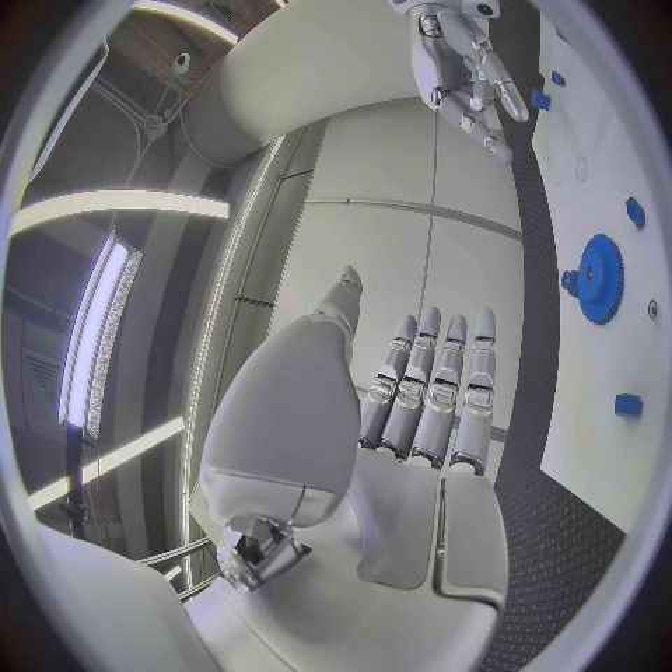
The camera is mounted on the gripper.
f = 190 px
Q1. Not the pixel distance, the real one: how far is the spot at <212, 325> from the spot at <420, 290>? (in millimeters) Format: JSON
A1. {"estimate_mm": 1520}

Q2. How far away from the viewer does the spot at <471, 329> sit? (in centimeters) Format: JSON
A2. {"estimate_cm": 69.0}

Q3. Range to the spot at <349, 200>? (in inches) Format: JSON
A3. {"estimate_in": 39.9}

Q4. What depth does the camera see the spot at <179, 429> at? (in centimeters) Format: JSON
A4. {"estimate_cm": 116.3}

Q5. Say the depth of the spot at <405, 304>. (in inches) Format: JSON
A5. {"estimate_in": 32.7}

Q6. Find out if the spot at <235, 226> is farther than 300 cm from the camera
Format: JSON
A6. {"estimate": false}

